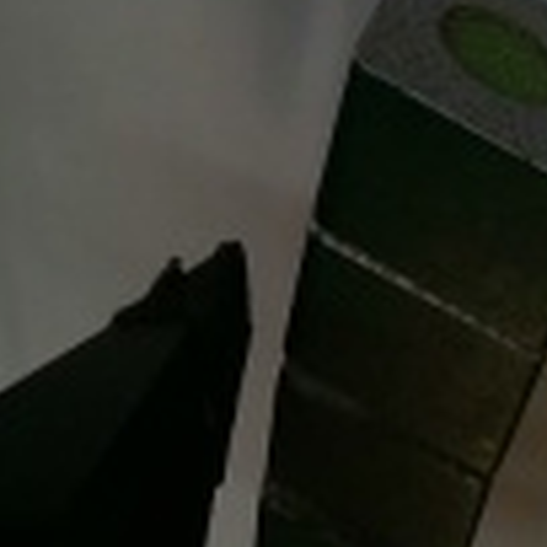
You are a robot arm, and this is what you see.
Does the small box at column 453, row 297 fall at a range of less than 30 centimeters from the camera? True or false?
true
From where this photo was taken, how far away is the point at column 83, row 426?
around 9.3 centimeters
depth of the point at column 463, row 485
around 13.8 centimeters
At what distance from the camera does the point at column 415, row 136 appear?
around 11.2 centimeters
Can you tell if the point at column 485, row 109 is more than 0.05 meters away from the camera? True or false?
true
